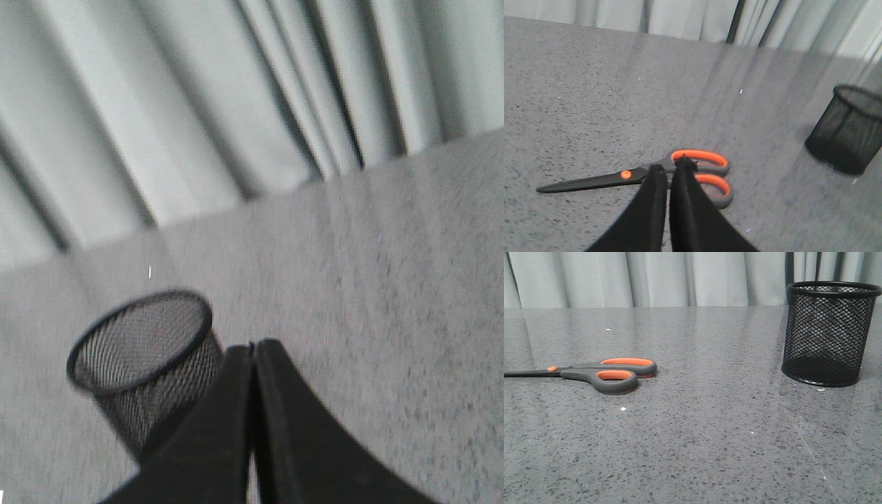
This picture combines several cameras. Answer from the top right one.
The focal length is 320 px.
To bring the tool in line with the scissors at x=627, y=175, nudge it left.
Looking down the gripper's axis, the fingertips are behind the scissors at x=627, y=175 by 171 millimetres.
